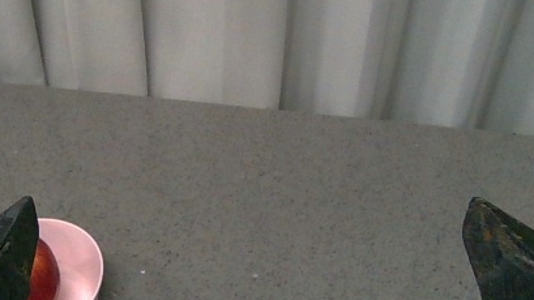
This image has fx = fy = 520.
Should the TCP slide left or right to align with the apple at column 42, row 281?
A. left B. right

A

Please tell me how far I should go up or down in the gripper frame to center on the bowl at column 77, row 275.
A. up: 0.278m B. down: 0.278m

B

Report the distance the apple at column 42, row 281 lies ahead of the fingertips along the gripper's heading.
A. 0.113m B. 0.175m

B

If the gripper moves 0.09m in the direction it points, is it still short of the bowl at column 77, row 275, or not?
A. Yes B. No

A

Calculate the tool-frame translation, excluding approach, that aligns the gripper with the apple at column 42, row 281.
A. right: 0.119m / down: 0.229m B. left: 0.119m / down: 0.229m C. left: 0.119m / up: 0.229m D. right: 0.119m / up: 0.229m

B

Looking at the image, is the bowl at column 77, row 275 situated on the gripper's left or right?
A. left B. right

A

